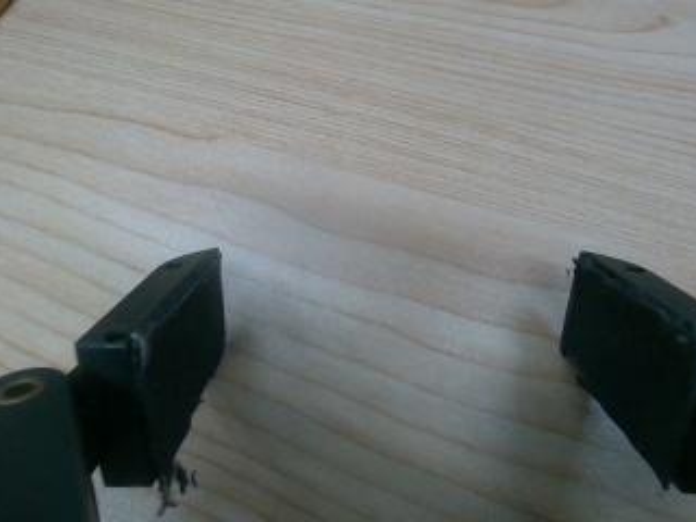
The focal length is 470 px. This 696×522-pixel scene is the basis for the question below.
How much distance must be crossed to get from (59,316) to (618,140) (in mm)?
153

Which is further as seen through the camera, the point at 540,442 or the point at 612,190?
the point at 612,190

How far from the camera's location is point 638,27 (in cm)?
15.6

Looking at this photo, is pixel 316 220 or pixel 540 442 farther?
pixel 316 220

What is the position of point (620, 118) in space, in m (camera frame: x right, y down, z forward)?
(0.080, -0.042, 0.137)

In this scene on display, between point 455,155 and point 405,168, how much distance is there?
0.049 ft

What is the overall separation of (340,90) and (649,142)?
9.0 centimetres

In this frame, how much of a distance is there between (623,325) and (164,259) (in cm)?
9.8

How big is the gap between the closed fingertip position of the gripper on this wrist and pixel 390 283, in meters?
0.002

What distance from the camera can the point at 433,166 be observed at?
0.424 feet

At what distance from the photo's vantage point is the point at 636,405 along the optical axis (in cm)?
7.2

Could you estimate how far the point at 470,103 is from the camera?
14.0cm

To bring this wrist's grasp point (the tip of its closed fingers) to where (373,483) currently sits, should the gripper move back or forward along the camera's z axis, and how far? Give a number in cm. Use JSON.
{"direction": "back", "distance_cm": 2.0}

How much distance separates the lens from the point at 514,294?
112 millimetres

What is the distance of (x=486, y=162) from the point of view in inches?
5.12

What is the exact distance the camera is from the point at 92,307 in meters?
0.110

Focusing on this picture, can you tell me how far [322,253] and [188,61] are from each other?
0.268ft

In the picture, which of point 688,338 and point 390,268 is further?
point 390,268

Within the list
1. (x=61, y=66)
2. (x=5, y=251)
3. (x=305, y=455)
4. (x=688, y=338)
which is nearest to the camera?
(x=688, y=338)

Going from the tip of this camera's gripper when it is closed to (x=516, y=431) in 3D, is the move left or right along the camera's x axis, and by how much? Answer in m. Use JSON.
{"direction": "right", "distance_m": 0.026}

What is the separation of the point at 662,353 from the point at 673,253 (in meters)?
0.063

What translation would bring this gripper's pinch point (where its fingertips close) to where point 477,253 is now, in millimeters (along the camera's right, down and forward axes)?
(23, -8, 4)

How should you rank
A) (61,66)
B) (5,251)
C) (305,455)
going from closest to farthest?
(305,455) < (5,251) < (61,66)

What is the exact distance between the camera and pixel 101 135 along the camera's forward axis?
0.440 feet

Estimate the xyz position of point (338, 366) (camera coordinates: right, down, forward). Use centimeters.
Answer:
(-0.2, 2.3, 10.4)

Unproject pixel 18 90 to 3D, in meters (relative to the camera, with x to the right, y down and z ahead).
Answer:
(-0.100, -0.052, 0.143)

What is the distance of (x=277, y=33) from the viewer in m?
0.154
